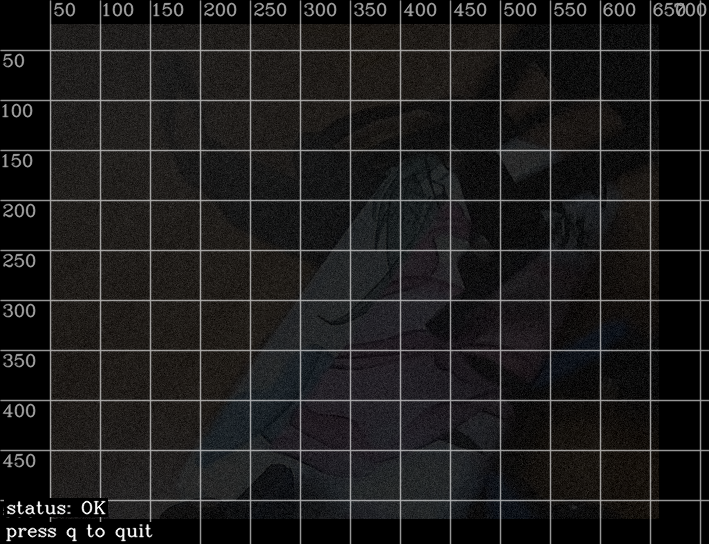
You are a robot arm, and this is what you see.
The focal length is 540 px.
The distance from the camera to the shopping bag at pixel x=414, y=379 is 0.17 metres.
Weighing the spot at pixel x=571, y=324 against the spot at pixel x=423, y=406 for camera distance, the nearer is the spot at pixel x=423, y=406.
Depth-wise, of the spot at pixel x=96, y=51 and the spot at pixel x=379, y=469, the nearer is the spot at pixel x=379, y=469.
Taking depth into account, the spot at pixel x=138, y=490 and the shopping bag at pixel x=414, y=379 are 0.12 metres apart.
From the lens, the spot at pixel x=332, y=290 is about 0.20 metres away.
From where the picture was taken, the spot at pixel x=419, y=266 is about 0.20 metres away.
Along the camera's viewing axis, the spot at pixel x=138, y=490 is 0.19 metres out.
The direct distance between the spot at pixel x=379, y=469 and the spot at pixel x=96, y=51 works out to 0.38 metres.
